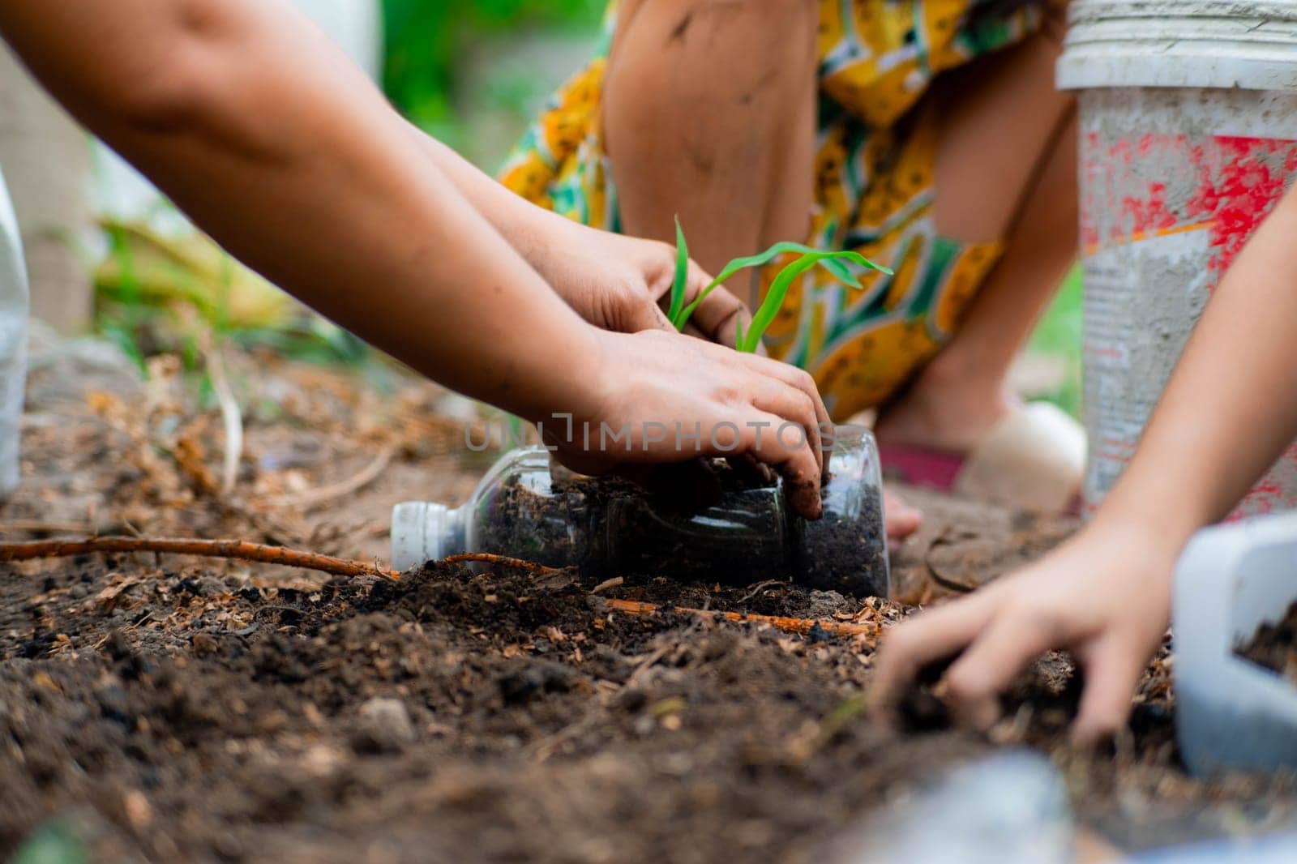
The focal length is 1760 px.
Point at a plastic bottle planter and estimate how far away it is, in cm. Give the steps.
Pixel: (661, 528)
Endpoints: (392, 520), (882, 532)
Size in the image = √((882 − 392)² + (532 − 520)²) = 490 px
True size ≈ 21.0 cm
Depth = focal length × true size / size in the image = 1760 × 21.0 / 490 = 75.4 cm
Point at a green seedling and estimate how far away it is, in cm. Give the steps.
Pixel: (776, 285)
Endpoints: (672, 298), (890, 270)
Size in the image = √((890 − 672)² + (298 − 270)²) = 220 px
True size ≈ 9.5 cm
Depth = focal length × true size / size in the image = 1760 × 9.5 / 220 = 76.0 cm
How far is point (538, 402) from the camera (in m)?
0.638
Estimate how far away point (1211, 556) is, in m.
0.558
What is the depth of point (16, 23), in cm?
58.0
